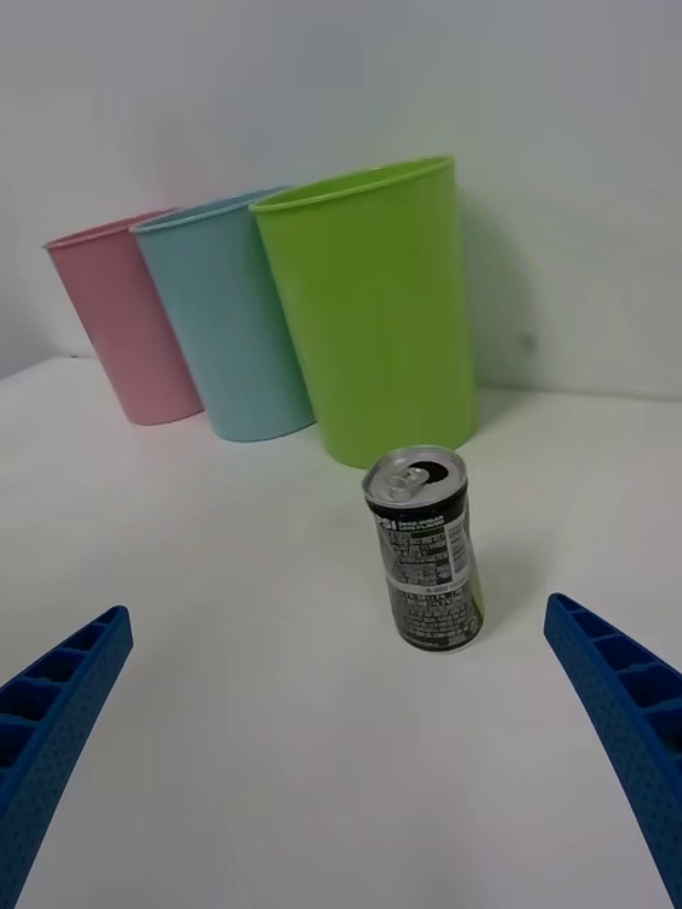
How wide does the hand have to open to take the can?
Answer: 46 mm wide.
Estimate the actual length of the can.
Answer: About 112 mm, I think.
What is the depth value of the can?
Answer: 267 mm.
